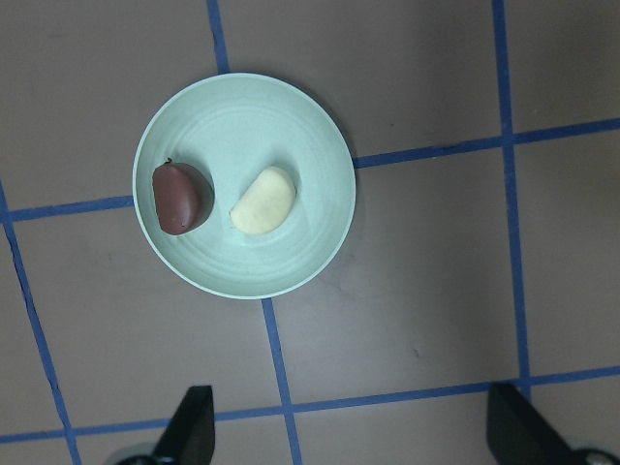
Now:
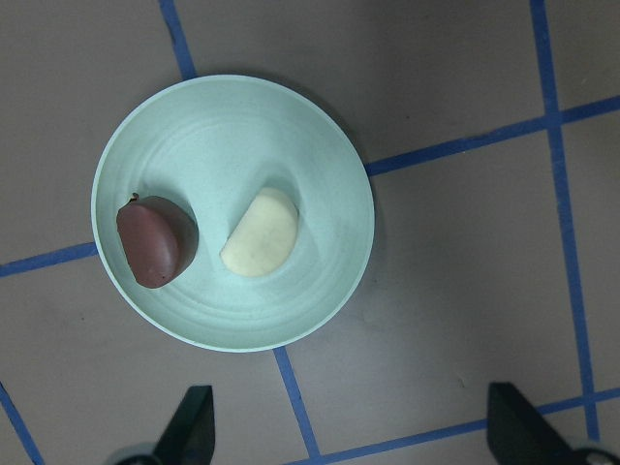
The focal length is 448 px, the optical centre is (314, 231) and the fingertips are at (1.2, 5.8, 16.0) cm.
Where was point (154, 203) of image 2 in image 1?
[183, 168]
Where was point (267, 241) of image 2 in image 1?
[268, 206]
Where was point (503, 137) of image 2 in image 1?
[466, 149]
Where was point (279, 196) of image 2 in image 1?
[282, 173]
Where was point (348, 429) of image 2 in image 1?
[317, 383]
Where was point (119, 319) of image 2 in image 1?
[140, 262]
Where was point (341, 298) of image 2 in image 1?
[321, 264]
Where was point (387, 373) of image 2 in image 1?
[355, 337]
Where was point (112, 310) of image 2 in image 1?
[136, 255]
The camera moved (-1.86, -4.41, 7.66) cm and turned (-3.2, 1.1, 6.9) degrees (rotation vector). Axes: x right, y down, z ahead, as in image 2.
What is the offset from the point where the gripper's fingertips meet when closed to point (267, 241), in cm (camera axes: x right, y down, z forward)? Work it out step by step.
Match in image 1: (268, 206)
Lens distortion: small
Corrected for the turn = (268, 206) rotated by (3.2, -1.1, -6.9) degrees = (255, 187)
Parallax in y = 187 - 241 = -54 px
Pixels from centre = 187 - 231 = -44 px
Depth = (focal length * move down - pixels from centre * move ahead) / parallax = (448 * (-4.41) - (-44) * 7.66) / (-54) = (-1975.68 - (-337.04)) / (-54) = -1638.64 / (-54) = 30.3 cm
Right of the camera = (x - centre x) * depth / focal length = (267 - 314) * 30.3 / 448 = -3.2 cm
Down from the camera = (y - centre y) * depth / focal length = (241 - 231) * 30.3 / 448 = 0.7 cm
From the fingertips = (right, down, depth) - fingertips = (-3.2, 0.7, 30.3) - (1.2, 5.8, 16.0) = (-4.4, -5.1, 14.3) cm
Would the fingertips close on that exact spot? no
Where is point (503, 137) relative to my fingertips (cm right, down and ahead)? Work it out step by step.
Match in image 1: (466, 149)
Lens distortion: small
Corrected for the turn = (466, 149) rotated by (3.2, -1.1, -6.9) degrees = (446, 106)
Parallax in x = 446 - 503 = -57 px
Pixels from centre = 446 - 314 = 132 px
Depth = (focal length * move right - pixels from centre * move ahead) / parallax = (448 * (-1.86) - 132 * 7.66) / (-57) = (-833.28 - 1011.12) / (-57) = -1844.4 / (-57) = 32.4 cm
Right of the camera = (x - centre x) * depth / focal length = (503 - 314) * 32.4 / 448 = 13.7 cm
Down from the camera = (y - centre y) * depth / focal length = (137 - 231) * 32.4 / 448 = -6.8 cm
From the fingertips = (right, down, depth) - fingertips = (13.7, -6.8, 32.4) - (1.2, 5.8, 16.0) = (12.5, -12.6, 16.4) cm
Would the fingertips close on that exact spot? no
